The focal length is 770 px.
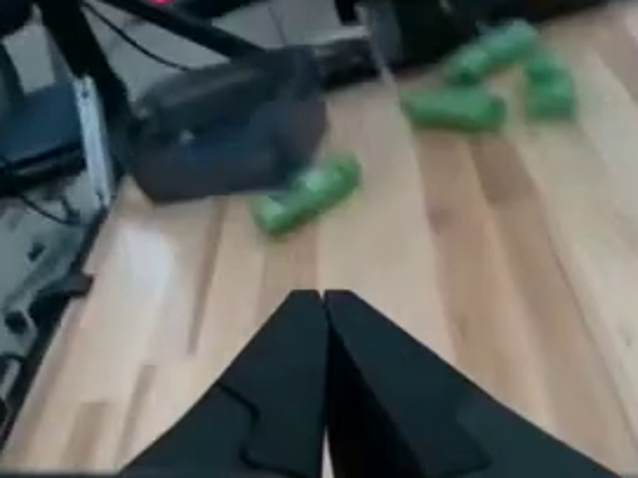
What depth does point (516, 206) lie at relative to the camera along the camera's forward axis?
57.3cm

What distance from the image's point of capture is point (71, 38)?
81.5cm

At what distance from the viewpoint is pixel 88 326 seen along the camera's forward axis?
62.5 cm

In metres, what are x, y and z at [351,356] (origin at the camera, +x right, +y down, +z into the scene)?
(0.003, 0.013, 0.084)

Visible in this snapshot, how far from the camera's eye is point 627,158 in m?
0.574

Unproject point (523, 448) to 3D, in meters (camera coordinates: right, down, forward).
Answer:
(0.016, 0.017, 0.065)

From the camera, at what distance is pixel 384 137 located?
2.373ft

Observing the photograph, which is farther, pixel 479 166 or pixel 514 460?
pixel 479 166

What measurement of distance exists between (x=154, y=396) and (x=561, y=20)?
22.23 inches

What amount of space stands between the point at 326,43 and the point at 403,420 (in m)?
0.912

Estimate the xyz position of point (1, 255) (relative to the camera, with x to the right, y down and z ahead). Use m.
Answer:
(-1.181, 0.061, 2.743)

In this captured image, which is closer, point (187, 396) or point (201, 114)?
point (187, 396)

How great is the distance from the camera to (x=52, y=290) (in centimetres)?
67.7

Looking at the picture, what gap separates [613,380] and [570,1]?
505 millimetres

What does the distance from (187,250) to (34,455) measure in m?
0.223

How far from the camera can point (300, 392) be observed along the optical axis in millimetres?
74

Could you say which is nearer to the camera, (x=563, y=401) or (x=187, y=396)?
(x=563, y=401)

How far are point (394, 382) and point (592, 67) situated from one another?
0.687 metres

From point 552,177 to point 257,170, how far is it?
0.262 meters

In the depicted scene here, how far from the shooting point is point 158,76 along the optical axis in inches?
33.63

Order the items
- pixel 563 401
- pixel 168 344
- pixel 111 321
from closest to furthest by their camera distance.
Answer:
1. pixel 563 401
2. pixel 168 344
3. pixel 111 321

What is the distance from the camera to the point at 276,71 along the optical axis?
0.784 m

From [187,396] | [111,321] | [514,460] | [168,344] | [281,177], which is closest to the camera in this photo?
[514,460]
